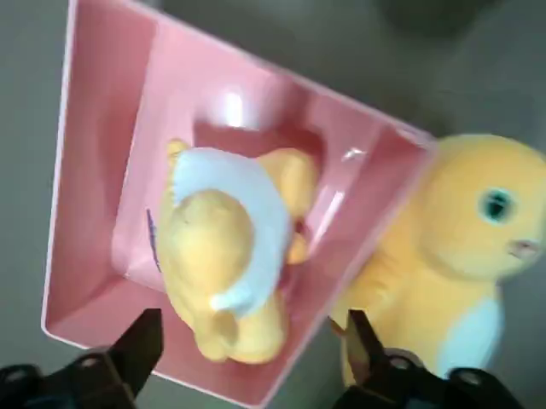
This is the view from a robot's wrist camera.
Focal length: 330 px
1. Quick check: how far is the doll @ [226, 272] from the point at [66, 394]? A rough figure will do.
About 147 millimeters.
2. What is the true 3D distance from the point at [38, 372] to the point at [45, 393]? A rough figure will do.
Estimated: 9 millimeters.
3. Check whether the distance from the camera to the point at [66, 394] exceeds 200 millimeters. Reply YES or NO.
NO.
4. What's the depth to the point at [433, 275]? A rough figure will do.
That's 246 millimeters.
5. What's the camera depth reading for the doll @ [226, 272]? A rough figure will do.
232 millimeters.
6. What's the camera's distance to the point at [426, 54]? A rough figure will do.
Looks like 273 millimeters.
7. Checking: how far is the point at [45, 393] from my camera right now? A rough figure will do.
Around 93 millimeters.
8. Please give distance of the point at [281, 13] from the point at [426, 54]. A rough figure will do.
Somewhere around 124 millimeters.
